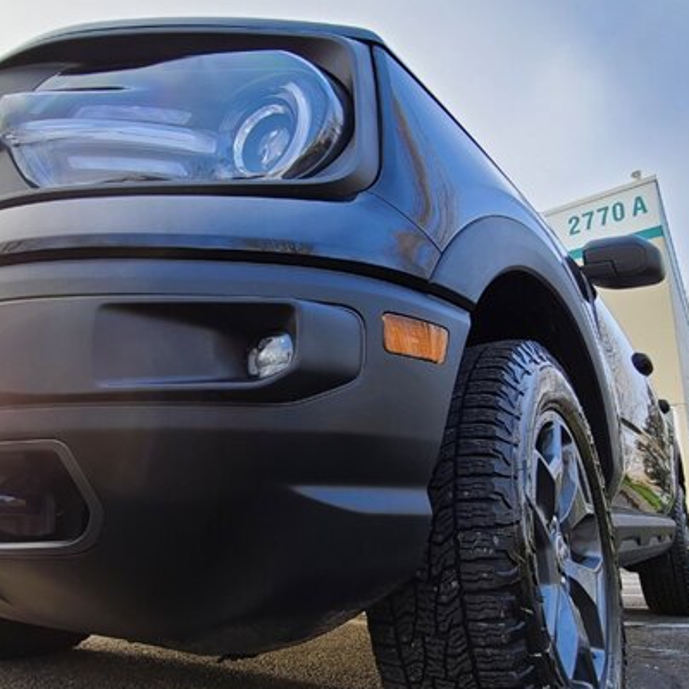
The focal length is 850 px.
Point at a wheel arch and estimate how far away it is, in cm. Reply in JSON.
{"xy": [534, 310], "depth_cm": 175.0}
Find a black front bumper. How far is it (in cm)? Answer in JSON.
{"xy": [119, 446], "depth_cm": 98.3}
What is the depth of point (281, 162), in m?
1.12
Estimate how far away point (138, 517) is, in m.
1.00
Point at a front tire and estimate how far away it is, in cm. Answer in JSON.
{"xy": [510, 593], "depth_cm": 117.2}
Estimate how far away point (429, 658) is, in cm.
117.7
